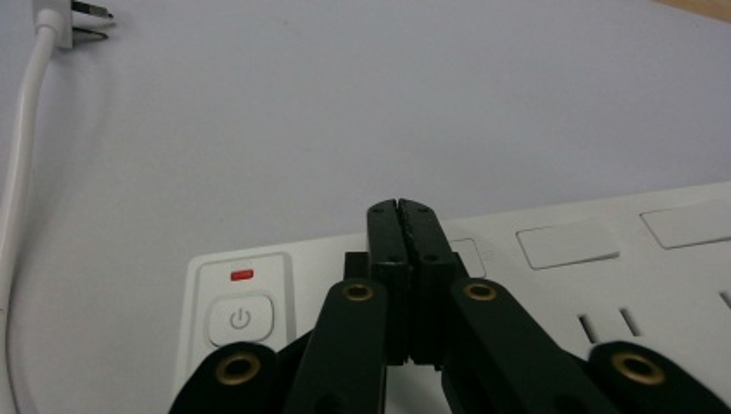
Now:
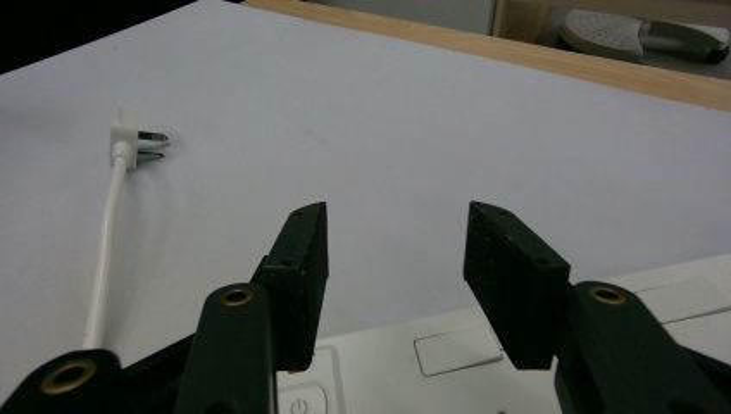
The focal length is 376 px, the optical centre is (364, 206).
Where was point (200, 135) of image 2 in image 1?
[154, 17]
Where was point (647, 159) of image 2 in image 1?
[665, 78]
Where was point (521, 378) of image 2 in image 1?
hidden
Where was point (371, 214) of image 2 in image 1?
[347, 117]
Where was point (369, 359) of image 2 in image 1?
[328, 269]
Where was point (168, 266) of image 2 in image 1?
[106, 161]
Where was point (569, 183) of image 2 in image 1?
[575, 99]
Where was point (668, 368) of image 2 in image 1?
on the gripper
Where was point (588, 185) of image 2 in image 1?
[596, 102]
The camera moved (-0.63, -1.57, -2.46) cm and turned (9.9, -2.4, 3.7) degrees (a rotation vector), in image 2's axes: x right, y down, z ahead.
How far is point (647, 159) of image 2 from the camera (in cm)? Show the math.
Same point in image 1: (665, 78)
Lens distortion: small
Without the rotation = (665, 78) rotated by (-9.9, 2.4, -3.7) degrees = (670, 125)
Parallax in y = 125 − 159 = -34 px
Pixels from centre = 125 − 206 = -81 px
Depth = (focal length × move down − pixels from centre × move ahead) / parallax = (376 × (-1.57) − (-81) × (-2.46)) / (-34) = (-590.32 − 199.26) / (-34) = -789.58 / (-34) = 23.2 cm
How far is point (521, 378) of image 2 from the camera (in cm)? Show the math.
Same point in image 1: hidden, so can't triangulate
Estimated depth ≈ 12.6 cm
